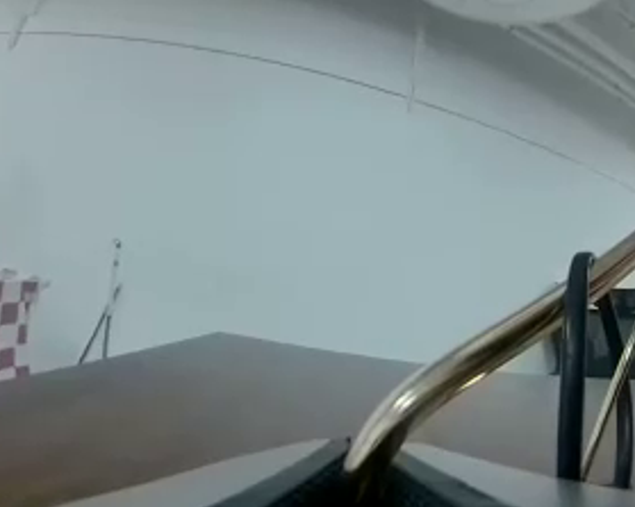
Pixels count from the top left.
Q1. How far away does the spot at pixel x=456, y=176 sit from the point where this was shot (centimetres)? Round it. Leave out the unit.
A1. 197

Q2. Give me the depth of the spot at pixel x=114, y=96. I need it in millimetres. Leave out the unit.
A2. 1750

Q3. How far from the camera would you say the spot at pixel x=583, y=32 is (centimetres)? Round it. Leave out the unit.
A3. 158

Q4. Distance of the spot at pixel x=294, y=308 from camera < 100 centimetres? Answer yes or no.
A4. no

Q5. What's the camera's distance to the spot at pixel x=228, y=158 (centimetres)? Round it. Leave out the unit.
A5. 181

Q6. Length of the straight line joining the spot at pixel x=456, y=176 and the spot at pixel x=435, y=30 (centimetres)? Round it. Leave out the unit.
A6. 108

